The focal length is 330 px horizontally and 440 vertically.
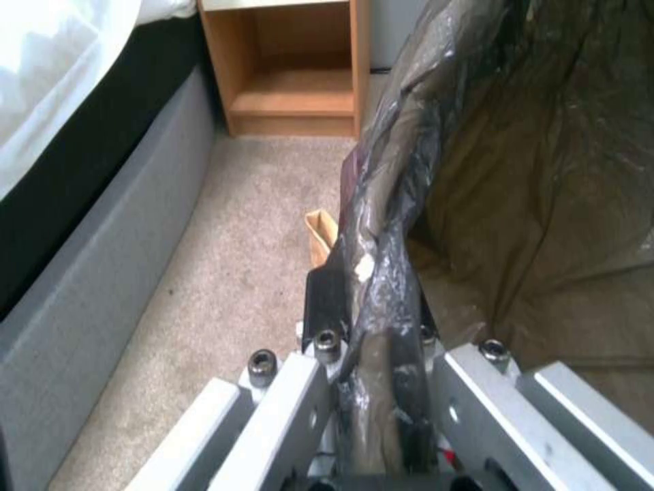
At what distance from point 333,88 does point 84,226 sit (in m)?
0.75

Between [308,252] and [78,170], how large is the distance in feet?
1.40

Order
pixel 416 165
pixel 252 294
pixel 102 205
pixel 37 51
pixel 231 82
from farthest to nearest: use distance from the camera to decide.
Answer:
pixel 231 82, pixel 252 294, pixel 102 205, pixel 37 51, pixel 416 165

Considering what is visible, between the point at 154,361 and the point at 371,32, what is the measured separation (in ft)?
3.23

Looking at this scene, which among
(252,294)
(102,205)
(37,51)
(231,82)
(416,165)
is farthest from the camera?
(231,82)

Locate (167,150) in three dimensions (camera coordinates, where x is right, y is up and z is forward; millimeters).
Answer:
(-322, 147, 669)

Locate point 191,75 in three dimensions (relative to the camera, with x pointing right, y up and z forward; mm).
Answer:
(-342, 325, 832)

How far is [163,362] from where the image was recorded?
0.60 meters

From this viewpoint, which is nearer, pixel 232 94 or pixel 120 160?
pixel 120 160

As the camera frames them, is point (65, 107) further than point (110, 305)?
No

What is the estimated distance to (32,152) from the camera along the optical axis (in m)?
0.39

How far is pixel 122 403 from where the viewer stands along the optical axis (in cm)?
56.8

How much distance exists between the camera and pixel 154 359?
608 millimetres

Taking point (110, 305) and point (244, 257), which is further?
point (244, 257)

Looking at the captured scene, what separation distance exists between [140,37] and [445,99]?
0.67m

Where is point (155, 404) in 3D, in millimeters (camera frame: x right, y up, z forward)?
(-292, -201, 561)

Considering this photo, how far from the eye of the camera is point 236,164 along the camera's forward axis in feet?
3.14

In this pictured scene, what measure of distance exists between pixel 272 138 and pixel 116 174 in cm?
52.2

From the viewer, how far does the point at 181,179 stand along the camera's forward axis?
0.76 meters

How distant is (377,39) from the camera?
113.2cm

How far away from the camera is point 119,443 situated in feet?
1.74

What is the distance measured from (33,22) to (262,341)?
0.46m

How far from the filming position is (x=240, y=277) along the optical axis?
708 mm
